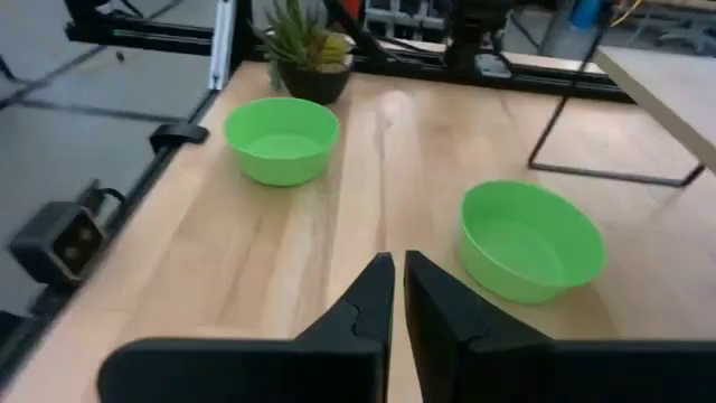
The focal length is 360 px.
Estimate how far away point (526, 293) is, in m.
0.277
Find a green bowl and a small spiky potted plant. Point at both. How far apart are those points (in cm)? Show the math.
Green bowl: pixel (282, 129), depth: about 40.7 cm
Small spiky potted plant: pixel (307, 49), depth: about 42.5 cm
Offset across the image: about 10.1 cm
Depth offset = 42.5 - 40.7 = 1.8 cm
Distance = sqrt(offset across the image^2 + depth offset^2) = sqrt(10.1^2 + 1.8^2) = 10.3 cm
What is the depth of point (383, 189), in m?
0.376
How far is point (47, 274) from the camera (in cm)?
24.1
